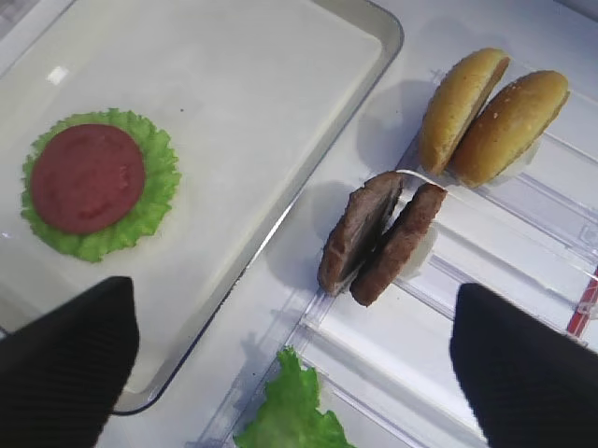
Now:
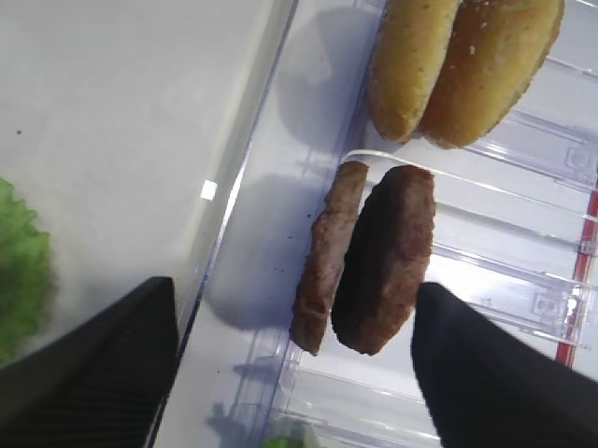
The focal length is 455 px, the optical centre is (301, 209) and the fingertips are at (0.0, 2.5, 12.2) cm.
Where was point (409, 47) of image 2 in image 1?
[448, 101]
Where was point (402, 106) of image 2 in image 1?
[436, 141]
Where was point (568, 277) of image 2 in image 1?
[562, 327]
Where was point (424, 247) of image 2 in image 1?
[422, 227]
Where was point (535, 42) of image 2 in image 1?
[539, 117]
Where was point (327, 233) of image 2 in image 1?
[358, 198]
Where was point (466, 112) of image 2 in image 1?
[483, 157]
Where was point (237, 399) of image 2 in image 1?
[267, 333]
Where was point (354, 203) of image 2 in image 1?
[384, 189]
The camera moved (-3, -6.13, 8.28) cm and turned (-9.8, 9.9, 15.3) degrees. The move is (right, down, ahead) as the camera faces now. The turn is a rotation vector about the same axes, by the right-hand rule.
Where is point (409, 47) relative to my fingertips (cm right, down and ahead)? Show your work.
In image 1: (448, 101)
Lens distortion: small
Without the rotation = (448, 101) rotated by (9.8, -9.9, -15.3) degrees = (328, -6)
Parallax in x = 328 − 409 = -81 px
Pixels from centre = 328 − 301 = 27 px
Depth = (focal length × move right − pixels from centre × move ahead) / parallax = (455 × (-3) − 27 × 8.28) / (-81) = (-1365 − 223.56) / (-81) = -1588.56 / (-81) = 19.6 cm
Right of the camera = (x − centre x) × depth / focal length = (409 − 301) × 19.6 / 455 = 4.7 cm
Down from the camera = (y − centre y) × depth / focal length = (47 − 209) × 19.6 / 455 = -7.0 cm
Offset = (right, down, depth) − fingertips = (4.7, -7.0, 19.6) − (0.0, 2.5, 12.2) = (4.7, -9.5, 7.4) cm
Between the fingers? no
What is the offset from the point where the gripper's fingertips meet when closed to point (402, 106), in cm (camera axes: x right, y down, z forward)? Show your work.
In image 1: (436, 141)
Lens distortion: small
Without the rotation = (436, 141) rotated by (9.8, -9.9, -15.3) degrees = (326, 39)
Parallax in x = 326 − 402 = -76 px
Pixels from centre = 326 − 301 = 25 px
Depth = (focal length × move right − pixels from centre × move ahead) / parallax = (455 × (-3) − 25 × 8.28) / (-76) = (-1365 − 207) / (-76) = -1572 / (-76) = 20.7 cm
Right of the camera = (x − centre x) × depth / focal length = (402 − 301) × 20.7 / 455 = 4.6 cm
Down from the camera = (y − centre y) × depth / focal length = (106 − 209) × 20.7 / 455 = -4.7 cm
Offset = (right, down, depth) − fingertips = (4.6, -4.7, 20.7) − (0.0, 2.5, 12.2) = (4.6, -7.2, 8.5) cm
Between the fingers? no
